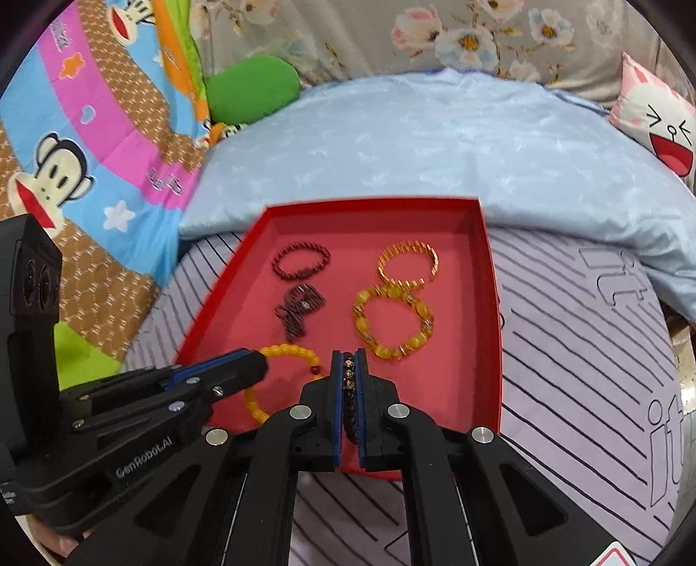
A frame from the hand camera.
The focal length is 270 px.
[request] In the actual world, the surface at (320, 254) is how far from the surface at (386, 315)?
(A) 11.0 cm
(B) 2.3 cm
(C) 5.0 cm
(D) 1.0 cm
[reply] (A) 11.0 cm
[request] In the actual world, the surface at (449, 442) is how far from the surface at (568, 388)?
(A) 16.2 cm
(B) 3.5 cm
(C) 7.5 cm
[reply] (A) 16.2 cm
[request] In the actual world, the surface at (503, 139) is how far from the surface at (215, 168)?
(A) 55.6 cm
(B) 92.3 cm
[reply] (A) 55.6 cm
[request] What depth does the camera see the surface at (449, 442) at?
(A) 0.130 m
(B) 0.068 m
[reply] (B) 0.068 m
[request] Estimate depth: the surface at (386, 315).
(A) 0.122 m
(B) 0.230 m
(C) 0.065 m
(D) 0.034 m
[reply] (B) 0.230 m
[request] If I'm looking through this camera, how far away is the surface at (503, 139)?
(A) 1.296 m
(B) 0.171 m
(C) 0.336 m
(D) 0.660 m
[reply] (C) 0.336 m
